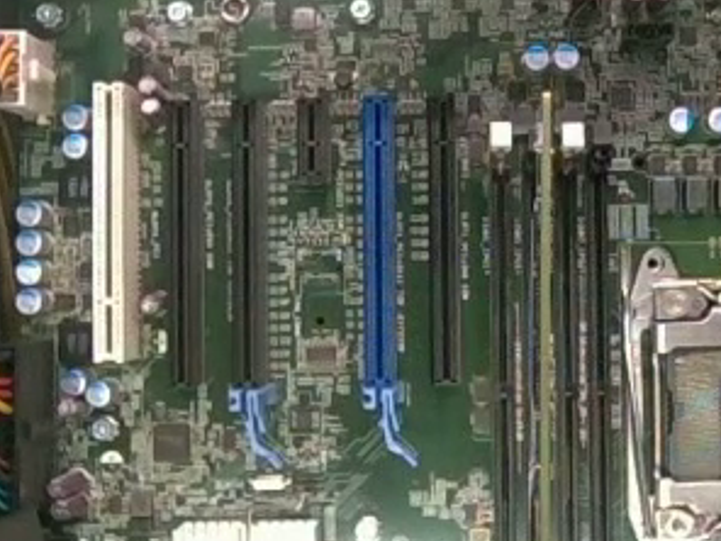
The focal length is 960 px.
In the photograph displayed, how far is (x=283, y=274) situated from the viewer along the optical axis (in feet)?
1.029

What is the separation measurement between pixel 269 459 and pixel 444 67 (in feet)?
0.446

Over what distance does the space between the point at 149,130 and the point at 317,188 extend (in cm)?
5.7

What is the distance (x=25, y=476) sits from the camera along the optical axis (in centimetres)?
30.1

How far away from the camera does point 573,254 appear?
0.988 ft

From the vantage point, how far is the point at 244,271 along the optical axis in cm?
31.4

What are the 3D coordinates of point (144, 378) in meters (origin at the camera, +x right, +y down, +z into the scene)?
(-0.067, 0.034, 0.319)

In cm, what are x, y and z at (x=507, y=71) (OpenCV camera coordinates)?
(4.8, -6.4, 30.5)

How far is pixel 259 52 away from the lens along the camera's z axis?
0.315m

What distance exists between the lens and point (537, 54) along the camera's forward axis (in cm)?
29.6

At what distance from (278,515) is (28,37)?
0.166 meters

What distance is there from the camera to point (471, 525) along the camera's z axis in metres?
0.306

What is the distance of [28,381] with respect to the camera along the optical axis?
0.995ft

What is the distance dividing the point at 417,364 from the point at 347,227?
4.9 centimetres

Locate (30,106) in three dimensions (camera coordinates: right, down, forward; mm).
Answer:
(-99, -50, 305)

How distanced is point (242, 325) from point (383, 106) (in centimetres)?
8.3

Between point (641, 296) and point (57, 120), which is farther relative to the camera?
point (57, 120)

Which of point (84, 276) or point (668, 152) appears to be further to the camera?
point (84, 276)

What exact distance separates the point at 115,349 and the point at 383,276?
8.4 cm

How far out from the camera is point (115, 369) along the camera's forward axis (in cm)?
31.9

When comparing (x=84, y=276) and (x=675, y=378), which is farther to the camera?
(x=84, y=276)
